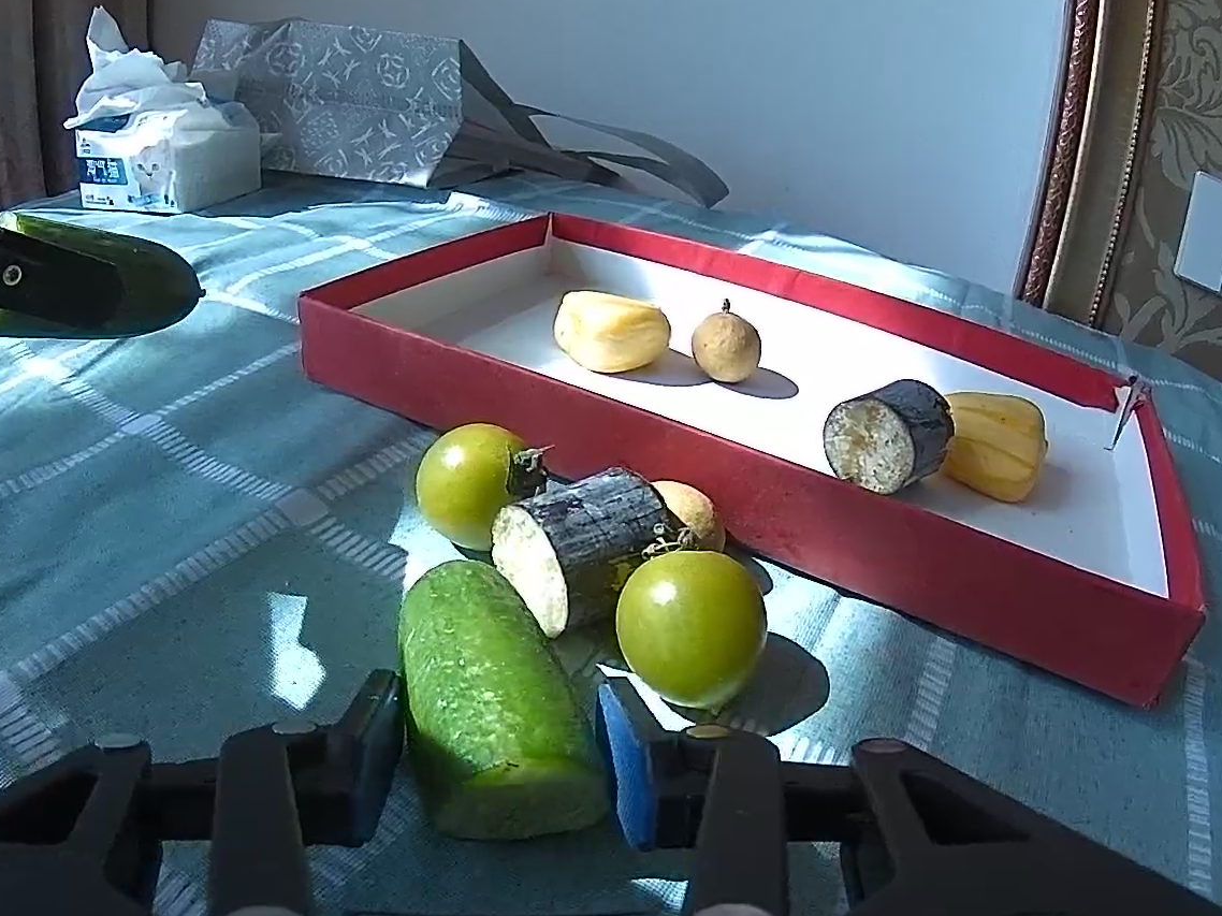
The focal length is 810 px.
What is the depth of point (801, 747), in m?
0.17
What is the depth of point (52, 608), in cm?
19.1
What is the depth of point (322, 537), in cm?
22.4
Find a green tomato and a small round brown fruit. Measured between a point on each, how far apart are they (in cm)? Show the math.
Green tomato: at (688, 619), depth ~ 16.4 cm
Small round brown fruit: at (724, 343), depth ~ 30.1 cm
Gap across the image ~ 9.8 cm
Depth gap = 30.1 - 16.4 = 13.7 cm
Total distance = sqrt(gap across the image**2 + depth gap**2) = sqrt(9.8**2 + 13.7**2) = 16.8 cm
